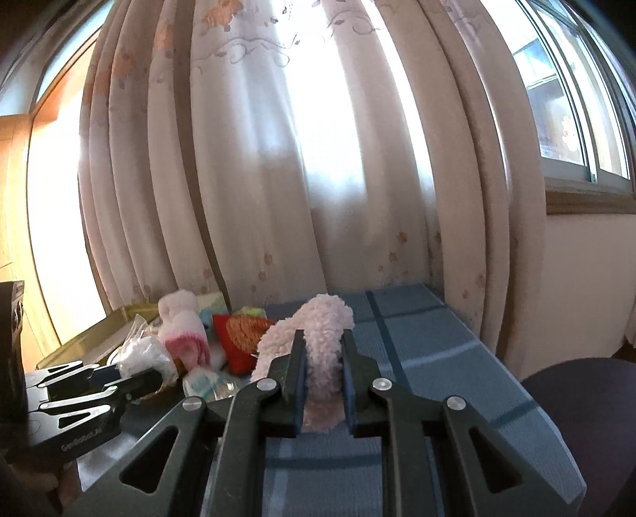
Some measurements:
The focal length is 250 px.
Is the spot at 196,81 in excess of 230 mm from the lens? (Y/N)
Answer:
Y.
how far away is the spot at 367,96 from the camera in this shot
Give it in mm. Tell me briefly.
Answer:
309 mm.
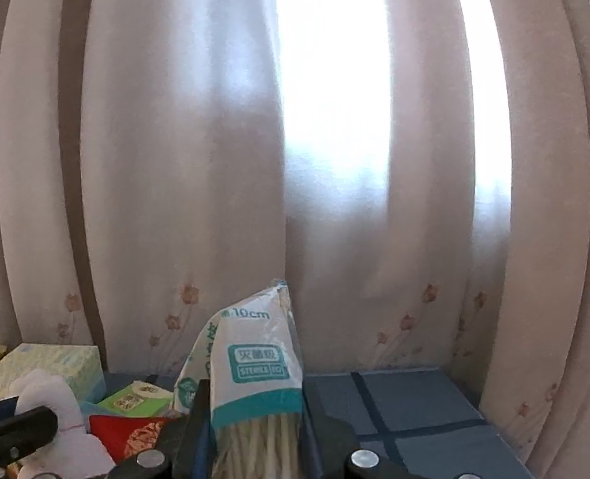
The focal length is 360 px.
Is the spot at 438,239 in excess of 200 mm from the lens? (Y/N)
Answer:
Y.
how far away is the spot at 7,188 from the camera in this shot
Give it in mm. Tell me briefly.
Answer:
266 mm.
